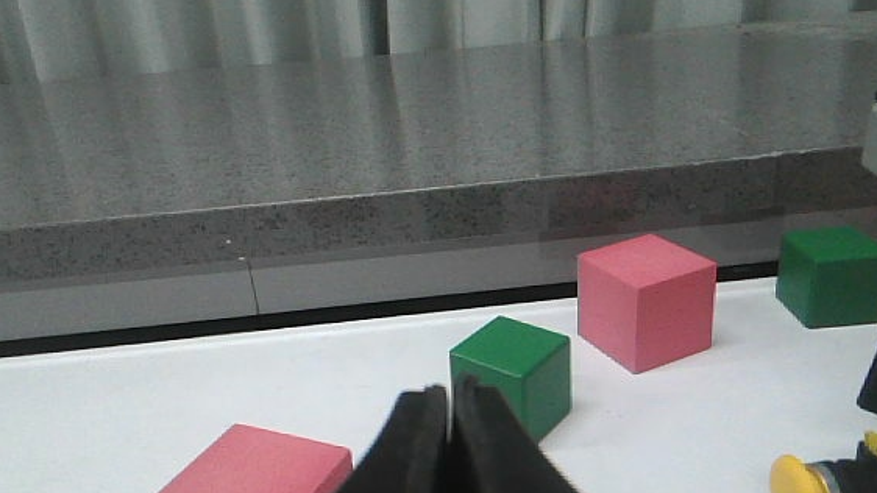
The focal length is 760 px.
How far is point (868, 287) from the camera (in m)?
0.49
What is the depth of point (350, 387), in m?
0.48
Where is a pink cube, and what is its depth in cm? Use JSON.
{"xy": [645, 287], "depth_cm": 44.7}
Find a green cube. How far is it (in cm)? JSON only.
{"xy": [517, 358], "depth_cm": 40.4}
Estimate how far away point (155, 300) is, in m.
0.55
